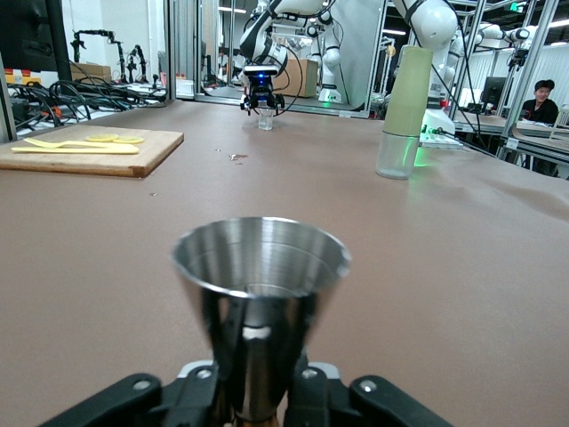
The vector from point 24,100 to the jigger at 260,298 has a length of 996mm.
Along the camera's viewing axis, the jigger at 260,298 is 72mm out.
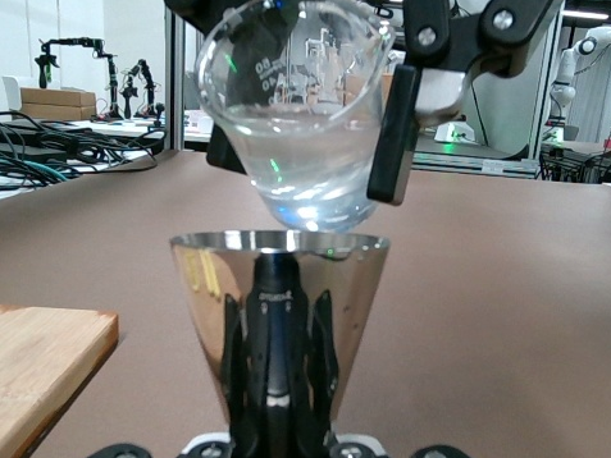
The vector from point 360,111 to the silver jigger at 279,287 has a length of 72mm.
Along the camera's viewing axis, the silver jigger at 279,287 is 98mm out.
